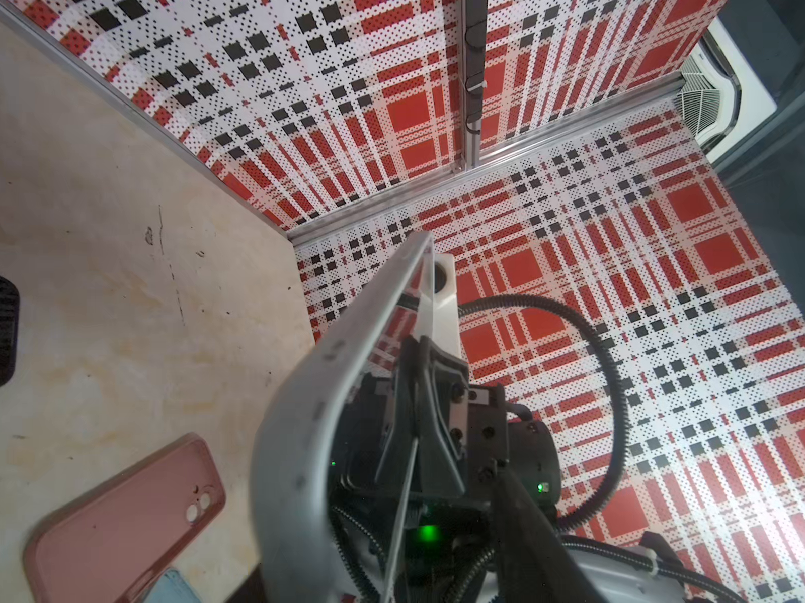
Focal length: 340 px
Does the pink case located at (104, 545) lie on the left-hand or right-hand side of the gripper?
Left.
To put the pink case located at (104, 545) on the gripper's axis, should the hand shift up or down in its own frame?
Down.
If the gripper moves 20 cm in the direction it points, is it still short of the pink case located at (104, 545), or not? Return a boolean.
False
